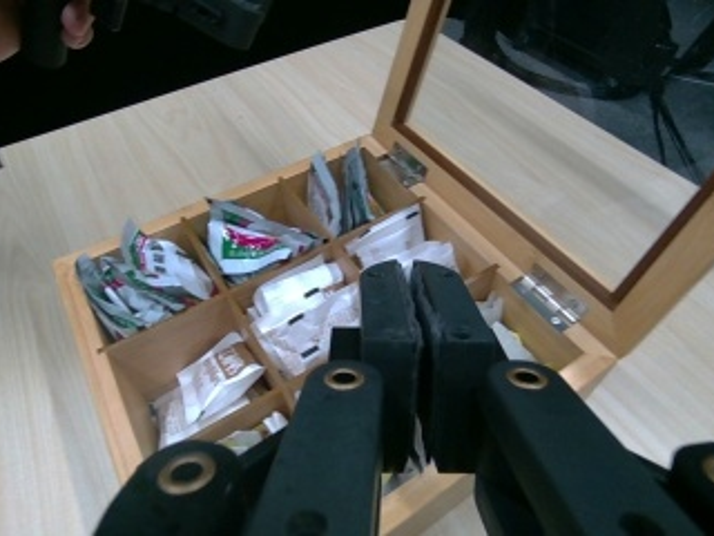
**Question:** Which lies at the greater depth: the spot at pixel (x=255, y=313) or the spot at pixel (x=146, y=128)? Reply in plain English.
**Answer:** Given the spot at pixel (x=255, y=313) and the spot at pixel (x=146, y=128), the farther one from the lens is the spot at pixel (x=146, y=128).

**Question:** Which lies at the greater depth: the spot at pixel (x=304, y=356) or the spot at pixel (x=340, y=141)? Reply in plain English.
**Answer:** Given the spot at pixel (x=304, y=356) and the spot at pixel (x=340, y=141), the farther one from the lens is the spot at pixel (x=340, y=141).

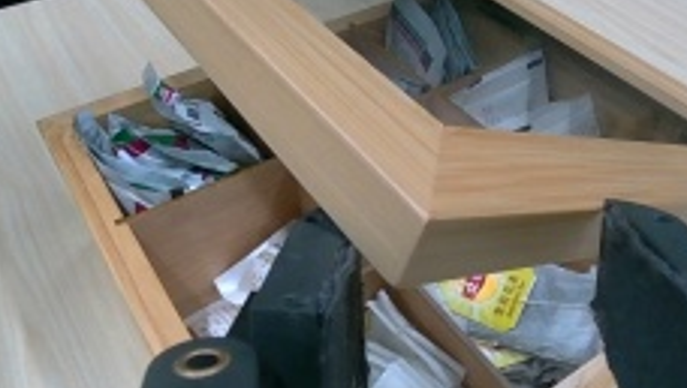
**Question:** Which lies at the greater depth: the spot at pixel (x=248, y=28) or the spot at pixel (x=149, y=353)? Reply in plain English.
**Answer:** Given the spot at pixel (x=248, y=28) and the spot at pixel (x=149, y=353), the farther one from the lens is the spot at pixel (x=149, y=353).

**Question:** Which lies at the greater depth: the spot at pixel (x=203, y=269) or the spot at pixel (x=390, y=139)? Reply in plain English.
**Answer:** Given the spot at pixel (x=203, y=269) and the spot at pixel (x=390, y=139), the farther one from the lens is the spot at pixel (x=203, y=269).

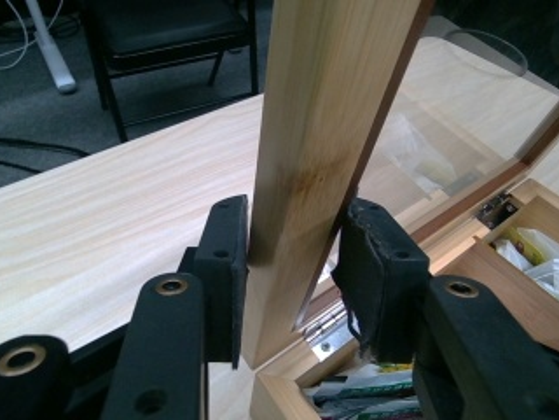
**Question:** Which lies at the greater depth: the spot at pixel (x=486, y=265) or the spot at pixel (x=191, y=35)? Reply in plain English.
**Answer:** Given the spot at pixel (x=486, y=265) and the spot at pixel (x=191, y=35), the farther one from the lens is the spot at pixel (x=191, y=35).

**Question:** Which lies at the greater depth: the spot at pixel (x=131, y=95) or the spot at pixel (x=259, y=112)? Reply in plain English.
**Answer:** Given the spot at pixel (x=131, y=95) and the spot at pixel (x=259, y=112), the farther one from the lens is the spot at pixel (x=131, y=95).

